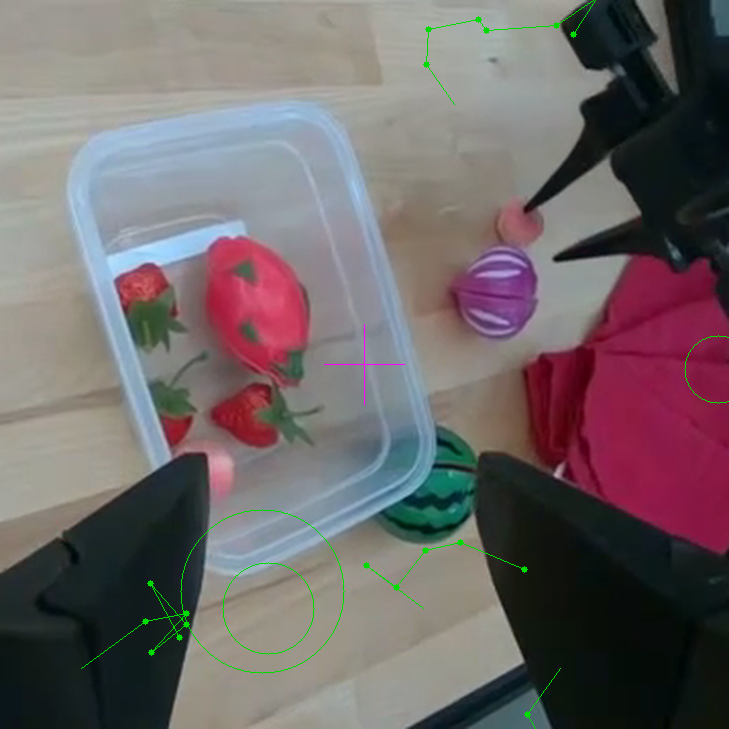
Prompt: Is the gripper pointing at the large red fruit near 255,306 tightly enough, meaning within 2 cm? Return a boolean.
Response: false

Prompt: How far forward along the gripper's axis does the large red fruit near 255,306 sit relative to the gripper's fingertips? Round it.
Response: roughly 19 cm

